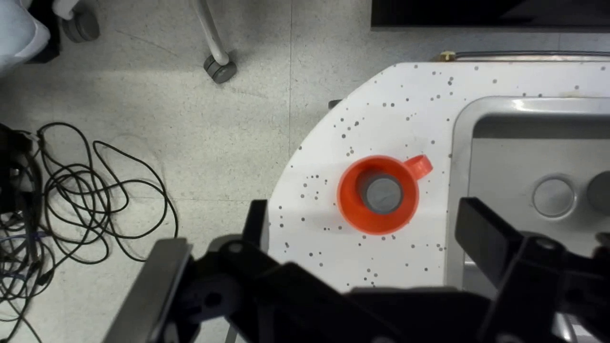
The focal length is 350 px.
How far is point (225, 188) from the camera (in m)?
0.890
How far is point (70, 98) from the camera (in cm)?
89.5
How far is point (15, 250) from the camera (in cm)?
94.6
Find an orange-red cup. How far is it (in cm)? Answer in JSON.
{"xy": [381, 224], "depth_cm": 26.7}
